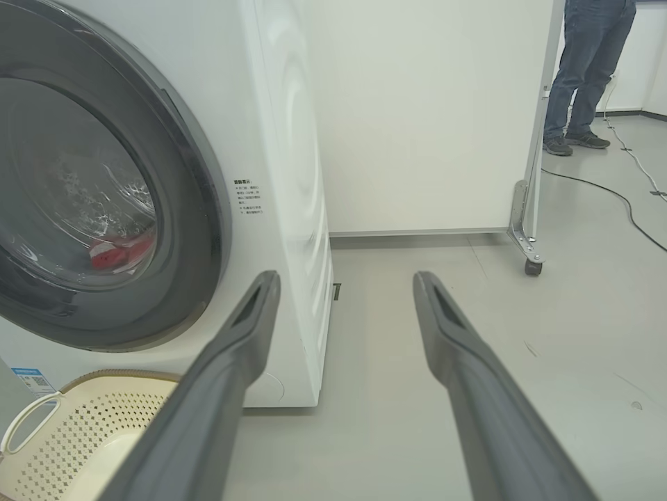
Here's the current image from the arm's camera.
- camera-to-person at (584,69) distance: 216 cm
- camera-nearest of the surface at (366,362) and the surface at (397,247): the surface at (366,362)
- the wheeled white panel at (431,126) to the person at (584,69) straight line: 198 cm
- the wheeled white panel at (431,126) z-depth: 92 cm
